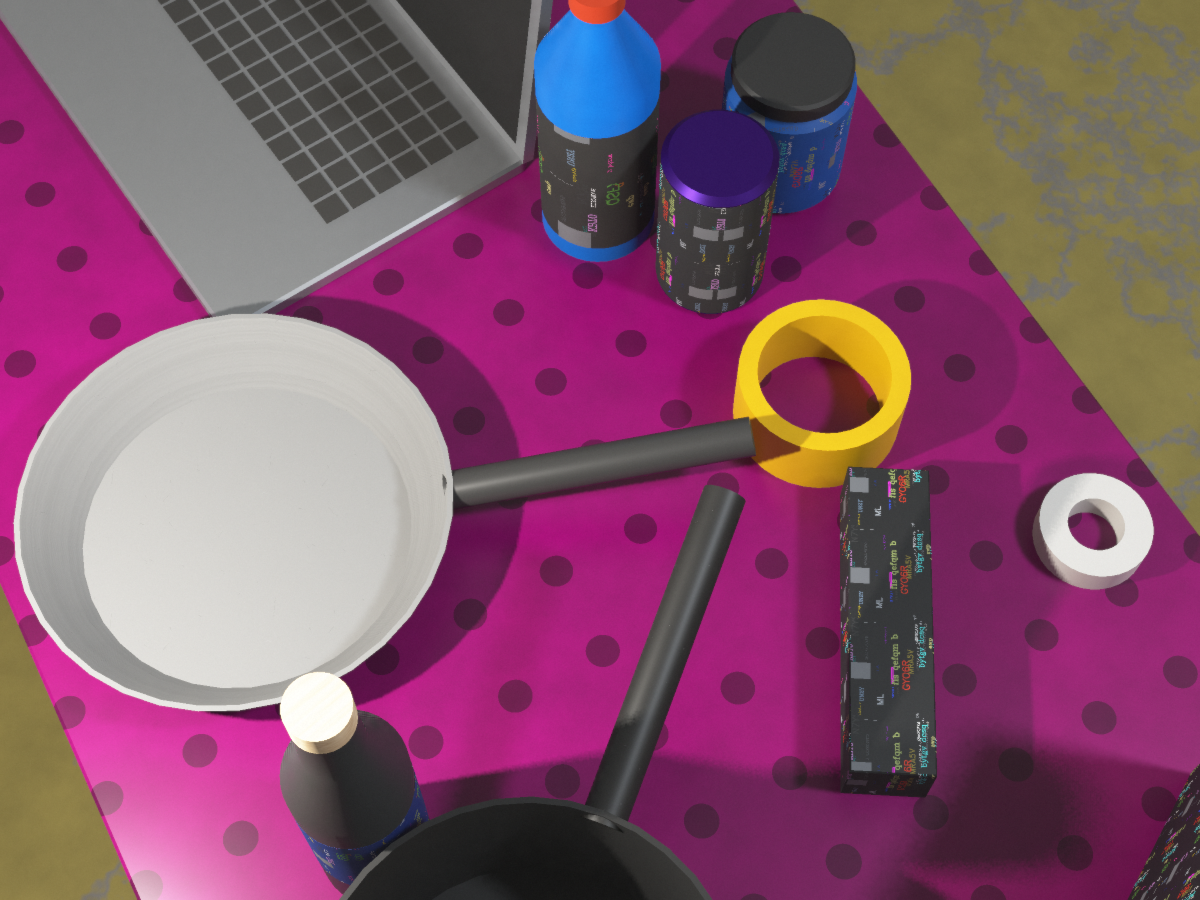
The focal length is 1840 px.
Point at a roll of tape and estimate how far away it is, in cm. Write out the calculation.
Position in the image: (838, 343)
Endpoints: (797, 484), (842, 302)
Size in pixels = √((842 − 797)² + (484 − 302)²) = 187 px
True size ≈ 10.8 cm
Depth = focal length × true size / size in pixels = 1840 × 10.8 / 187 = 106.3 cm
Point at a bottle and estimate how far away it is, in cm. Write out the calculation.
Position in the image: (345, 777)
Endpoints: (287, 804), (402, 739)
Size in pixels = √((402 − 287)² + (804 − 739)²) = 132 px
True size ≈ 5.9 cm
Depth = focal length × true size / size in pixels = 1840 × 5.9 / 132 = 82.2 cm
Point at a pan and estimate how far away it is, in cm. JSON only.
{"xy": [263, 507], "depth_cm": 105.0}
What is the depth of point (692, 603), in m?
0.885
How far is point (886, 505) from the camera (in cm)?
101.0
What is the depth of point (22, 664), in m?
1.864
